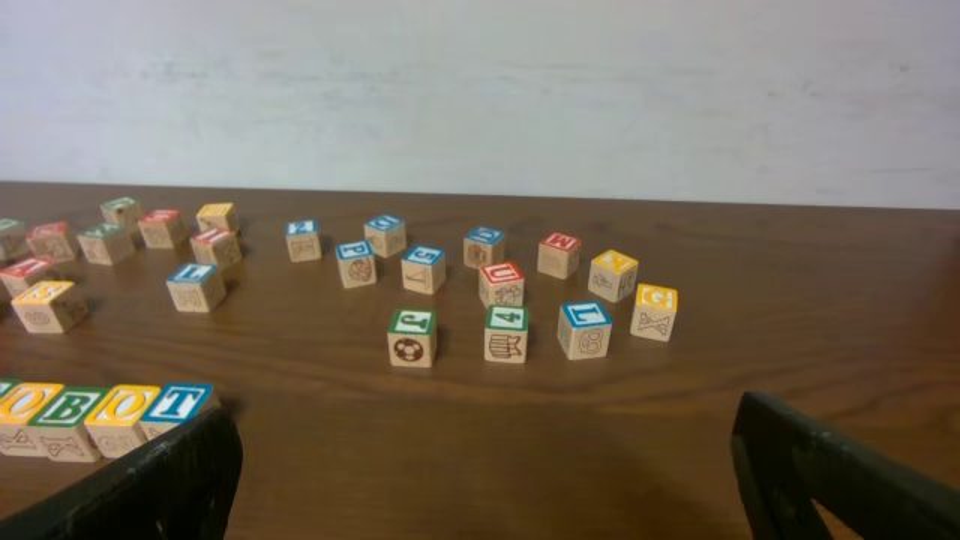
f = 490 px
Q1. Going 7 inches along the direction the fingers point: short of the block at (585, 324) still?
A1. Yes

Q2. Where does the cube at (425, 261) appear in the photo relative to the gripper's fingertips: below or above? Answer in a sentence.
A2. The cube at (425, 261) appears above the gripper's fingertips in the photo.

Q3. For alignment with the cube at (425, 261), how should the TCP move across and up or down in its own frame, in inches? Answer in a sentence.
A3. Move the gripper 1.8 inches to the left and 3.9 inches down.

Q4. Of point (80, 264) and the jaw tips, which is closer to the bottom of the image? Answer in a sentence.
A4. The jaw tips are closer to the bottom edge than point (80, 264).

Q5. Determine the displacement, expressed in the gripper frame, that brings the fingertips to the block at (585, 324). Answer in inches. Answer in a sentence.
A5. It's 3.0 inches to the right, 4.3 inches down and 9.0 inches forward.

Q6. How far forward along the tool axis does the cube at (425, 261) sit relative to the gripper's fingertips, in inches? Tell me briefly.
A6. About 12.3 inches, forward only.

